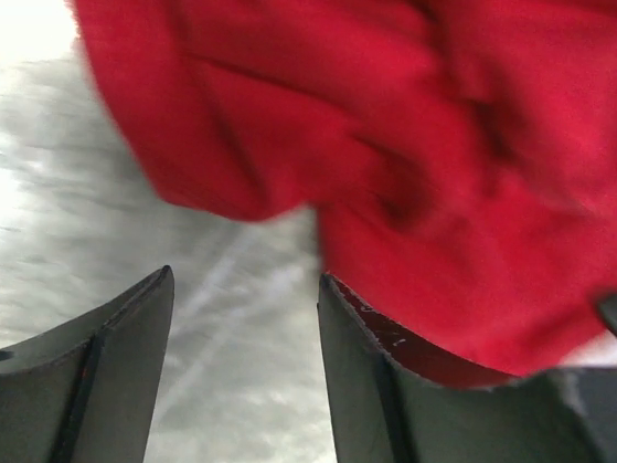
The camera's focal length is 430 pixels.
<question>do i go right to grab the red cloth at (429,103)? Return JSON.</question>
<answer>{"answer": true}</answer>
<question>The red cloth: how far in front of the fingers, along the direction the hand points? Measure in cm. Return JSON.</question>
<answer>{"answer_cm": 3.1}</answer>
